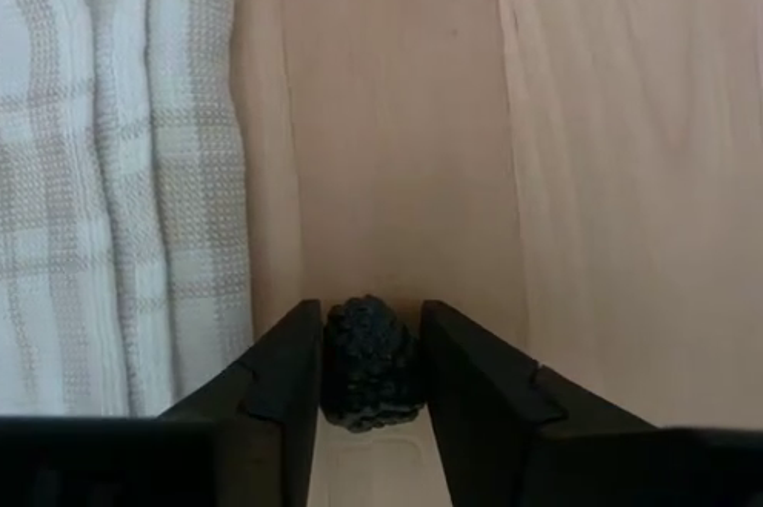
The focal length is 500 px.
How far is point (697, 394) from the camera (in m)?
0.086
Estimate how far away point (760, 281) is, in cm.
8.4
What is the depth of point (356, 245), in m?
0.094
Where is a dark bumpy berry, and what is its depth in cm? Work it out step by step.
Pixel: (369, 367)
Opposite edges: (361, 297), (375, 427)
Size in pixels = √((375 - 361)² + (427 - 297)²) = 131 px
Physical size ≈ 2.3 cm
Distance from the camera = focal length × physical size / size in pixels = 500 × 2.3 / 131 = 8.8 cm
